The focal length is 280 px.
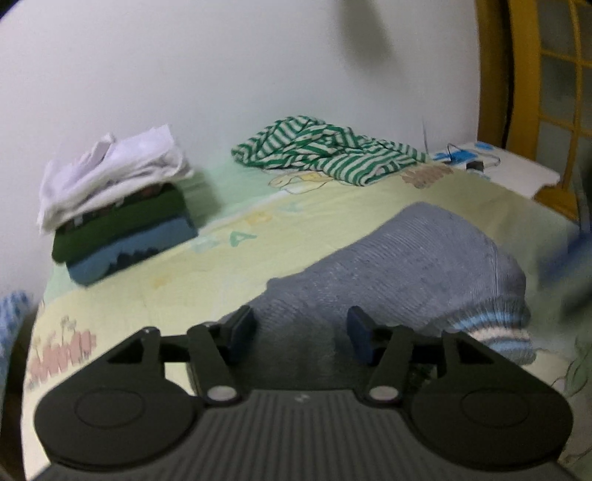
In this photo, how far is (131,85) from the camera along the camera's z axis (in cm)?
38.8

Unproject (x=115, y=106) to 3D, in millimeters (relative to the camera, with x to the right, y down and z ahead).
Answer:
(-367, -274, 389)

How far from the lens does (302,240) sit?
329 mm

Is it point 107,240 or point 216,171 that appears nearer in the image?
point 107,240

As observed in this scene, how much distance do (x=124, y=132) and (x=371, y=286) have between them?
21.11 inches

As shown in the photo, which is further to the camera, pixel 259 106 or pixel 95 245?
pixel 259 106

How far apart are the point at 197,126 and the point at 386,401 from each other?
590mm

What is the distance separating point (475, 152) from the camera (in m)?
0.924

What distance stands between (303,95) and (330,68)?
113mm

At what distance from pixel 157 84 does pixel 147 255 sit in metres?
0.354

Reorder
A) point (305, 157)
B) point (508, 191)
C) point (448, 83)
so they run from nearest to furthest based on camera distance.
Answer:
point (508, 191), point (305, 157), point (448, 83)

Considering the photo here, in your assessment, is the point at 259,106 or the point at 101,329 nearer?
the point at 101,329

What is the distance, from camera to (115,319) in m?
0.244

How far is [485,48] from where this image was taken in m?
0.885

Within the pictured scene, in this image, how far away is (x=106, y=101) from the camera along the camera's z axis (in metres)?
0.372

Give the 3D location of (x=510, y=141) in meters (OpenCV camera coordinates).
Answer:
(1.150, -0.594, 1.144)

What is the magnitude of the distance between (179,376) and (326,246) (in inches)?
8.11

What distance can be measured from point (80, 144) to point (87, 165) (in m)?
0.214

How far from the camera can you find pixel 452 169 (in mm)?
465

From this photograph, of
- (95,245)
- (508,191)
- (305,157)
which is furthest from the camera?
(305,157)

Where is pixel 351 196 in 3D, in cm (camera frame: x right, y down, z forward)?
(6.9, -7.7, 40.7)

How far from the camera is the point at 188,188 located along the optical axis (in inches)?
20.50

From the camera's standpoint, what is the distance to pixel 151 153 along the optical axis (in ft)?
0.881
